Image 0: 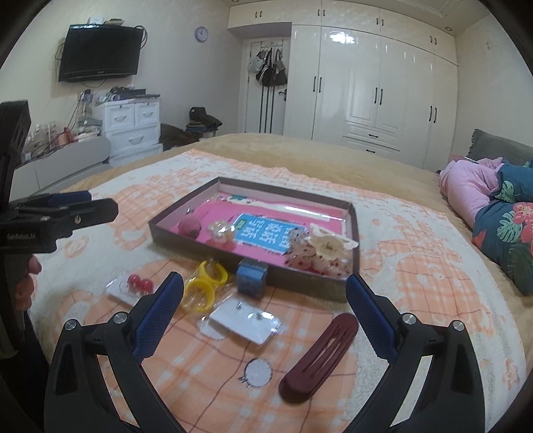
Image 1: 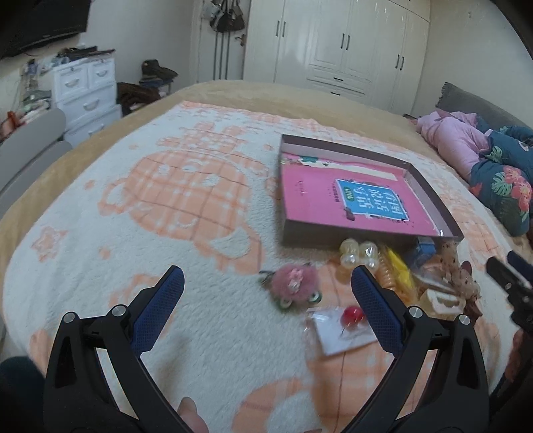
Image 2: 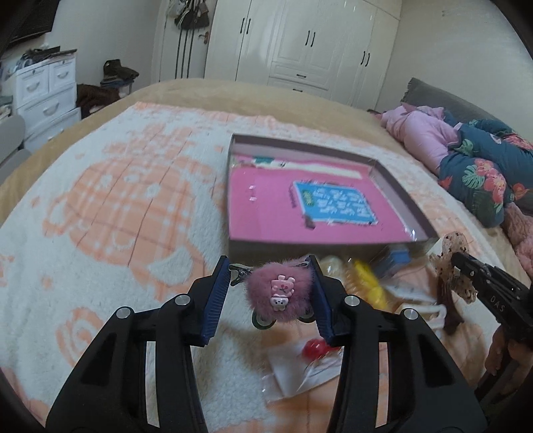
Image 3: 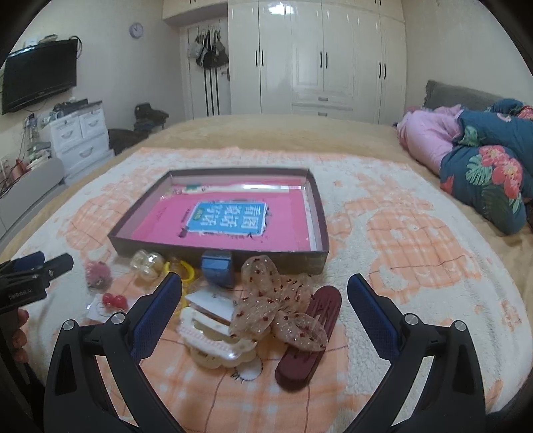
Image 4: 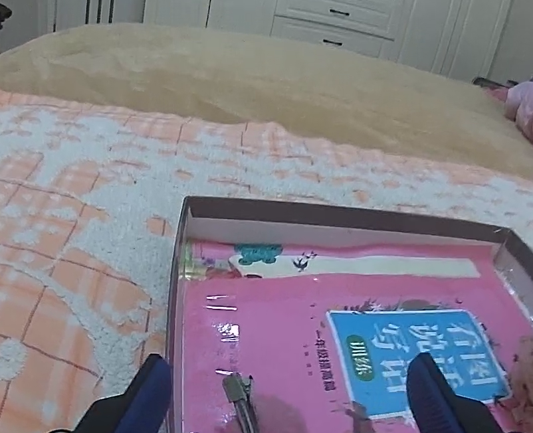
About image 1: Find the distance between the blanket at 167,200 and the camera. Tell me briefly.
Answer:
It's roughly 9.6 inches from the lens.
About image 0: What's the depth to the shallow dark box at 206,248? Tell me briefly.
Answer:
Depth: 9.8 inches.
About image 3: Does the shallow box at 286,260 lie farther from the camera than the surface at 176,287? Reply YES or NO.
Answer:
YES
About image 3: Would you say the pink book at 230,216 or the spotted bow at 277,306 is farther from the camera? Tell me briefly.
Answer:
I think the pink book.
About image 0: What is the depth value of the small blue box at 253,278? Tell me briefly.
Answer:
The camera is 8.2 inches from the small blue box at 253,278.
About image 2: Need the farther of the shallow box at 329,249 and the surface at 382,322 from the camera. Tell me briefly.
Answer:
The shallow box at 329,249 is further away.
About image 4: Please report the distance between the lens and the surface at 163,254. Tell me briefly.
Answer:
Around 11.4 inches.
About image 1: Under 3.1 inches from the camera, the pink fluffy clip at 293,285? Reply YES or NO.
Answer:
NO
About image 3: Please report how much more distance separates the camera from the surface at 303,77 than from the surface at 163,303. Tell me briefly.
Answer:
I'd say 78.2 inches.
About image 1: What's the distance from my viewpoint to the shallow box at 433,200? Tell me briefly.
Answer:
It's roughly 11.6 inches from the lens.
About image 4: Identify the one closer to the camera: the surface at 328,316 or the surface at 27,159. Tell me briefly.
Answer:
Should be the surface at 328,316.
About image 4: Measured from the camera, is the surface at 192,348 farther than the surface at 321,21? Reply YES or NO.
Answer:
NO
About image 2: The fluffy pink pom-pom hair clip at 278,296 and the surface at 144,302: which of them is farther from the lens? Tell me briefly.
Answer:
The surface at 144,302.
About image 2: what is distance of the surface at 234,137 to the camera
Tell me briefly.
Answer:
12.8 inches or so.
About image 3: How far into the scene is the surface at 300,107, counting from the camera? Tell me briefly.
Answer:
Approximately 90.7 inches.
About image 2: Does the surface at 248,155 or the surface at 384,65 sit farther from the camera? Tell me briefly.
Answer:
I think the surface at 384,65.
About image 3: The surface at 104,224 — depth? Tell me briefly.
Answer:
Estimated at 12.2 inches.
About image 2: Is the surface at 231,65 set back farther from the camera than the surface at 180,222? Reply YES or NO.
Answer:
YES
